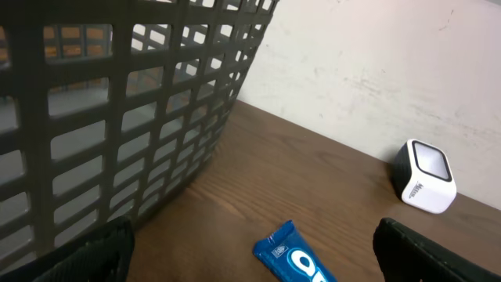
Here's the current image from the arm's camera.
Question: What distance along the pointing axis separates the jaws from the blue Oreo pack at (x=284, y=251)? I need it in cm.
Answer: 12.2 centimetres

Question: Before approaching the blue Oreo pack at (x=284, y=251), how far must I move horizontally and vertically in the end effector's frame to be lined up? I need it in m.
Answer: 0.035 metres to the right, 0.154 metres down

